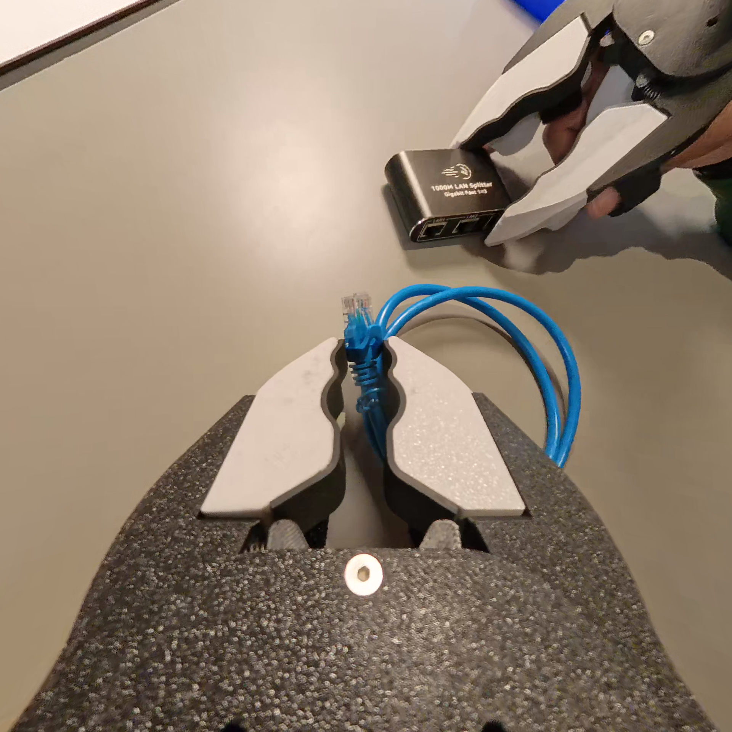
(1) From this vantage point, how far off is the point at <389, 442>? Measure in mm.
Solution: 79 mm
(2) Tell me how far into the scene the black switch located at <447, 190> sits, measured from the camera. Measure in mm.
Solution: 185 mm
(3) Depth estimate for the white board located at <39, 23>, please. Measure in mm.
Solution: 169 mm
